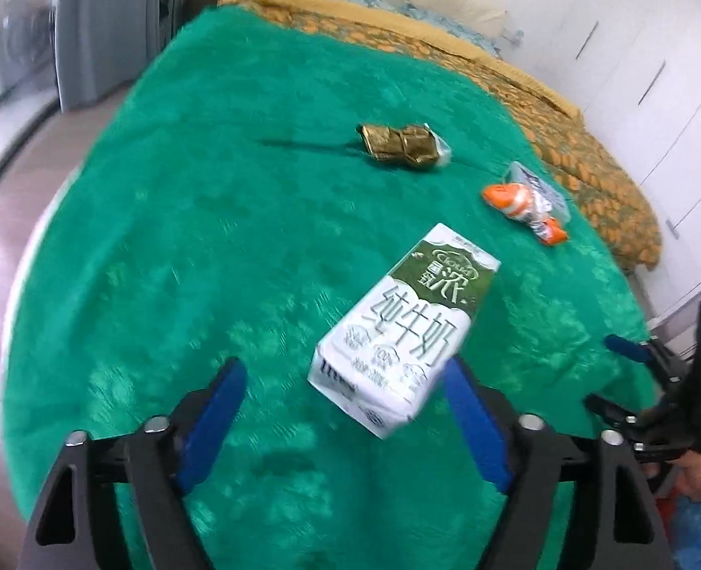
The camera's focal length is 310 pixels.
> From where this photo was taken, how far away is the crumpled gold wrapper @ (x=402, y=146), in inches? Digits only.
10.3
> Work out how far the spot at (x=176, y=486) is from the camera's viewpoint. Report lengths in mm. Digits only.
52
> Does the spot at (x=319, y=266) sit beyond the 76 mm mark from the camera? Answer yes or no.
yes
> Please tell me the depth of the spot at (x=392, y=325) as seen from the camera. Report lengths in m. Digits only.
0.129
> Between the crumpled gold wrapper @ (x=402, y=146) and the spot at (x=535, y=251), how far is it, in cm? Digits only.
17.0
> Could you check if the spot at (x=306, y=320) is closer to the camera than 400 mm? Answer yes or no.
yes
